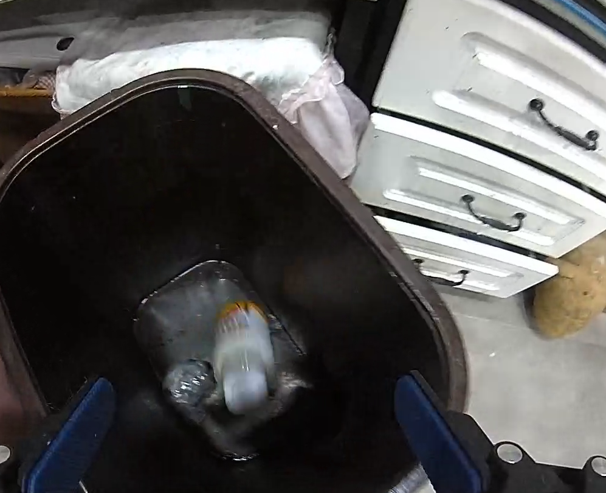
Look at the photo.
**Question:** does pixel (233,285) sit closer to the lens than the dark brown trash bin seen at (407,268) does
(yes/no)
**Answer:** No.

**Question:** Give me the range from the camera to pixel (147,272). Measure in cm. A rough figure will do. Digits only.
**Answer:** 41

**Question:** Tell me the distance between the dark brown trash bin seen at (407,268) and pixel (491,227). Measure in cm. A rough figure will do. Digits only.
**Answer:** 41

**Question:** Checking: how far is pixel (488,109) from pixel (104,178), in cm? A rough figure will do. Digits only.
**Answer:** 38

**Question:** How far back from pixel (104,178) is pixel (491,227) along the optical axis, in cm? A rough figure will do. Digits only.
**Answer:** 26

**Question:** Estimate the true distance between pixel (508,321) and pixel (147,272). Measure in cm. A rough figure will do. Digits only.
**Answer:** 78

